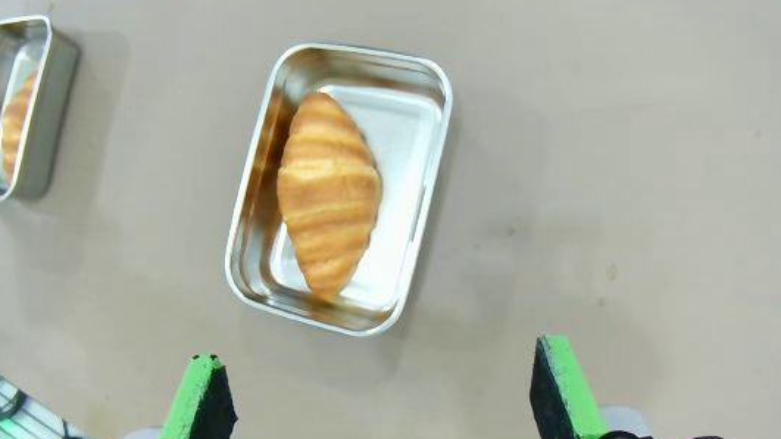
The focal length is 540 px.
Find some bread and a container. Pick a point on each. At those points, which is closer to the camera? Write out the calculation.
Bread: at (330, 180), depth ≈ 35.0 cm
Container: at (19, 46), depth ≈ 48.0 cm
Comparison: 35.0 < 48.0
Closer: bread
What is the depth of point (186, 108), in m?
0.43
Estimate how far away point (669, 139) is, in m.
0.34
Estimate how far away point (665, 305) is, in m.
0.34
